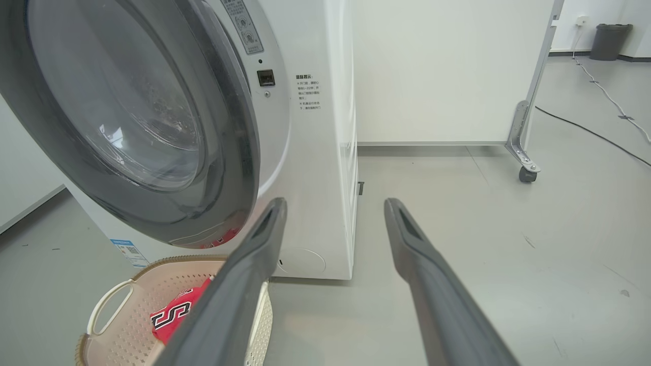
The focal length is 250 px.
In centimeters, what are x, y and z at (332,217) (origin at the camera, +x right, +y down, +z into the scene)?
(1.5, 6.3, 43.6)

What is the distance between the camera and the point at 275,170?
1.331 feet

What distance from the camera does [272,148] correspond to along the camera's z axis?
38.7 centimetres

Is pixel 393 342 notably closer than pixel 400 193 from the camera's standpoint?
Yes

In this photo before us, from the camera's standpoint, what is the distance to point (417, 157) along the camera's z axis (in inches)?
39.71

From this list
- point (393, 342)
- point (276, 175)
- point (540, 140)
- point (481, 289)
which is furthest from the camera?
point (540, 140)

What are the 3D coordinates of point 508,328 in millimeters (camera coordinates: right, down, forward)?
(350, 281, 461)

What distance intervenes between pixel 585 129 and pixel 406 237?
1.546 meters

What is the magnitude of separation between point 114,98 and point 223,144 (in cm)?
31.5

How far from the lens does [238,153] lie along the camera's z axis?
25.7 centimetres

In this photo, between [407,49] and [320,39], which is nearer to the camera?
[320,39]

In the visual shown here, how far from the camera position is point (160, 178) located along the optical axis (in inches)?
16.76

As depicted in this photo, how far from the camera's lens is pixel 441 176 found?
88.9 cm

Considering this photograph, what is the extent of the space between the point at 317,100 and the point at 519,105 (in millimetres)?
821

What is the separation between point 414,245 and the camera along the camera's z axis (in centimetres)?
7.7

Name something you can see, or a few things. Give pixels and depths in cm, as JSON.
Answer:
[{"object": "latch socket", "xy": [266, 77], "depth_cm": 32.6}]

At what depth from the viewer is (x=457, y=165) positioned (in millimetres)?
935

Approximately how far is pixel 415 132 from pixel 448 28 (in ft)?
1.131
